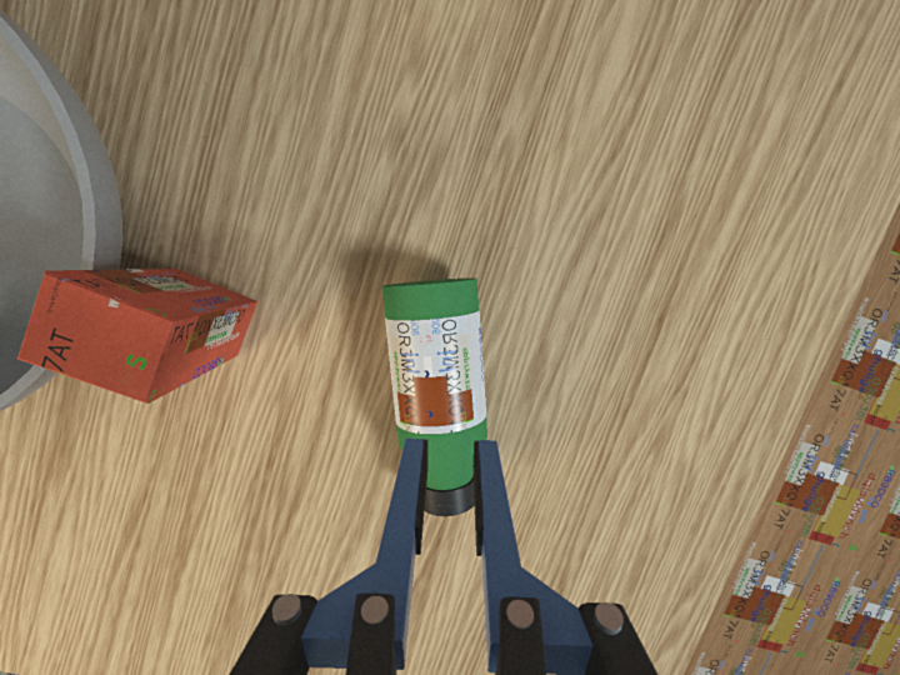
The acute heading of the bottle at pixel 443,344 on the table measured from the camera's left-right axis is 85°.
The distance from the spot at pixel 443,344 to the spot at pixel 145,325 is 0.107 m.
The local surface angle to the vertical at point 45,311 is 90°.
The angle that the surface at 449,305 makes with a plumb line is 73°.
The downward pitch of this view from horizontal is 79°.
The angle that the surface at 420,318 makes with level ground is 17°.
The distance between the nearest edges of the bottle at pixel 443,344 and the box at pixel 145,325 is 0.064 m.
